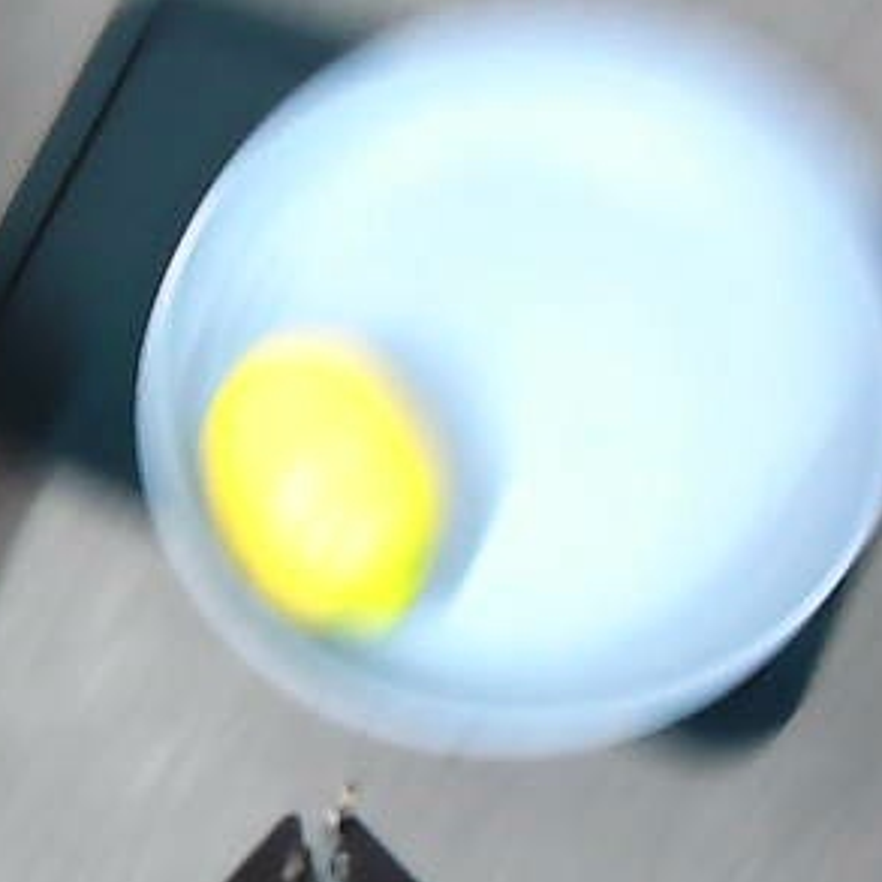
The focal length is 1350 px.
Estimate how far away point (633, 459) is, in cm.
36.3
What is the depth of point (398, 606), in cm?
33.2
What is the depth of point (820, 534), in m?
0.339
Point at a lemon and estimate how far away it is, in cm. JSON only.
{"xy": [326, 489], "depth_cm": 31.8}
